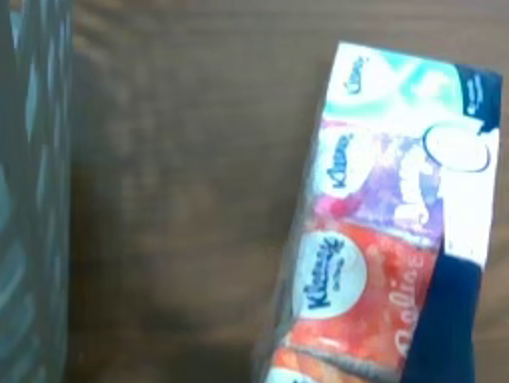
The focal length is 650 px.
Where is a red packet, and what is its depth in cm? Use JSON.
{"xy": [361, 275], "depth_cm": 21.7}
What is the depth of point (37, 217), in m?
0.131
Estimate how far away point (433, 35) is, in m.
0.380
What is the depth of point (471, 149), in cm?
25.6
